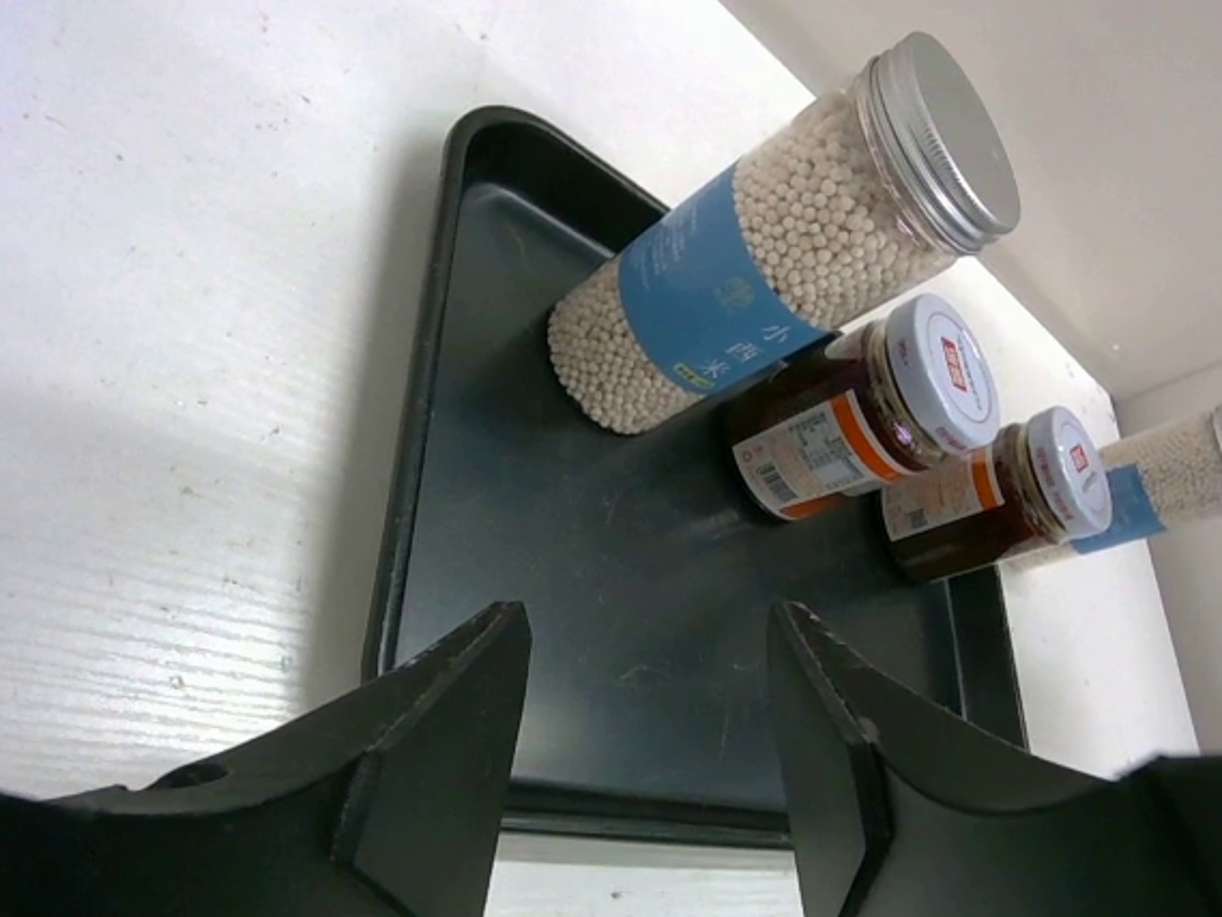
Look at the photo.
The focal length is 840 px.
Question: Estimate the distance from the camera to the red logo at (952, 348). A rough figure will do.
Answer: 31 centimeters

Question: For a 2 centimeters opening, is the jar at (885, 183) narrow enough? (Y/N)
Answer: N

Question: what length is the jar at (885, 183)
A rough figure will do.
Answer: 15 centimeters

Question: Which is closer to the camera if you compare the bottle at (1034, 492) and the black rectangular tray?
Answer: The black rectangular tray

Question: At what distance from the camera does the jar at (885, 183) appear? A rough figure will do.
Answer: 21 centimeters

